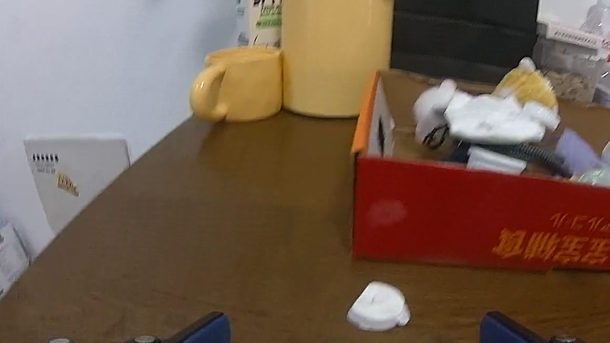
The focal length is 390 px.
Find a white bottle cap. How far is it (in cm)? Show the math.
Pixel: (379, 309)
Opposite edges: (359, 296), (403, 325)
Apparent span = sqrt((403 - 359)^2 + (325 - 296)^2) = 53 px
Actual span ≈ 2.8 cm
Depth = focal length * actual span / apparent span = 390 * 2.8 / 53 = 20.6 cm
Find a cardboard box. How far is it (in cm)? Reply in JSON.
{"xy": [417, 207], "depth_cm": 21.6}
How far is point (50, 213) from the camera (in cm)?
95.2
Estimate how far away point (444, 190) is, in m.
0.21
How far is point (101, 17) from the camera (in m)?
0.64
